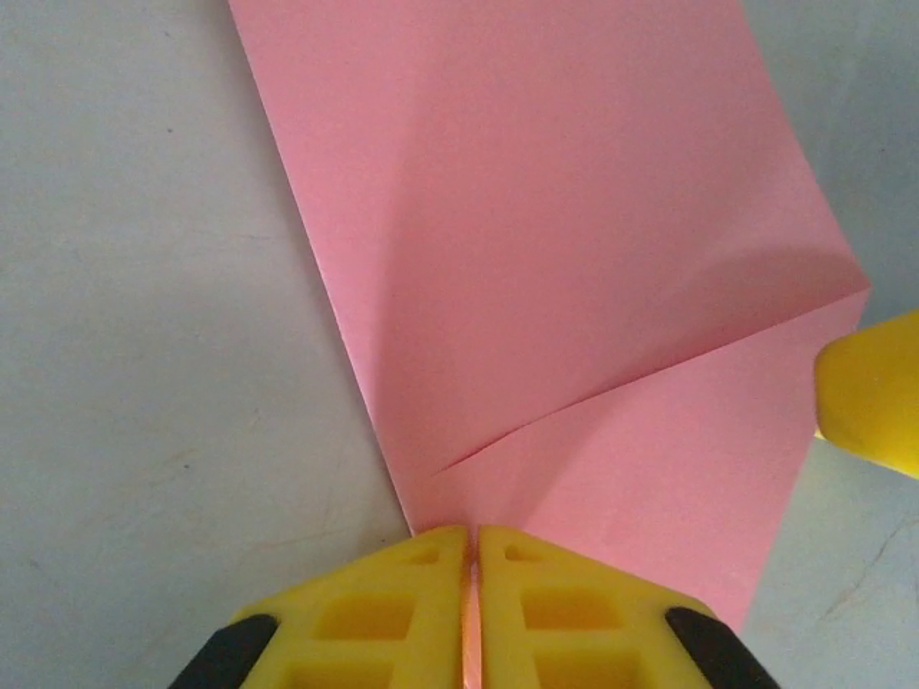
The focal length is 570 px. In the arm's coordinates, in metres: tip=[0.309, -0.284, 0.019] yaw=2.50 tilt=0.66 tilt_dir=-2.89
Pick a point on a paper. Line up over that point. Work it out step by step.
Paper: pixel (575, 244)
Going straight down, the gripper lands at: (463, 549)
Gap right in the image ≈ 0.022 m
Gap up in the image ≈ 0.054 m
Image right, in the arm's axes = (cos(yaw), sin(yaw)) = (cos(2.50), sin(2.50)) = (-0.801, 0.598)
Image up, in the arm's axes = (-sin(yaw), cos(yaw)) = (-0.598, -0.801)
Move = gap right × image right + gap up × image up = 0.022 × (-0.801, 0.598) + 0.054 × (-0.598, -0.801) = (-0.050, -0.030) m
Goal = tip + move = (0.309, -0.284) + (-0.050, -0.030) = (0.259, -0.314) m
Length of the move = √((-0.050)² + (-0.030)²) = 0.058 m
Lined up already (within 0.02 m)? 0.058 ≥ 0.02, so no
